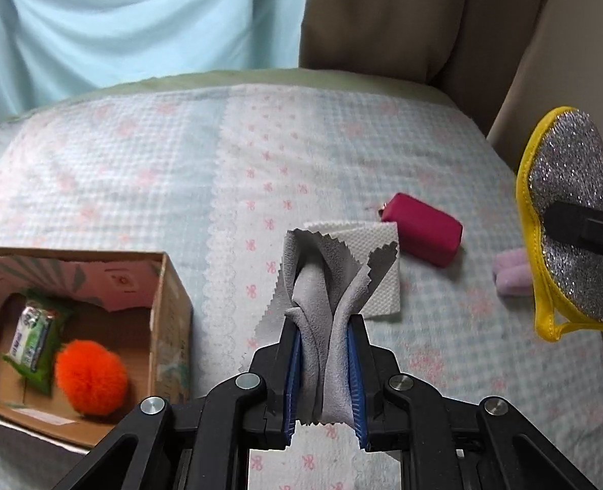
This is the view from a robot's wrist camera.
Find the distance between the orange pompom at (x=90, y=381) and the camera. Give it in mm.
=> 212 millimetres.
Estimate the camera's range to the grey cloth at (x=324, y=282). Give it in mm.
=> 120 millimetres.
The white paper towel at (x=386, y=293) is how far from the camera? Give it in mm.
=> 324 millimetres.
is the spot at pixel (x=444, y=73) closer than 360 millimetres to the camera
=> No.
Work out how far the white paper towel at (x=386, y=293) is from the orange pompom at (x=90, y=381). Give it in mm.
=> 310 millimetres.
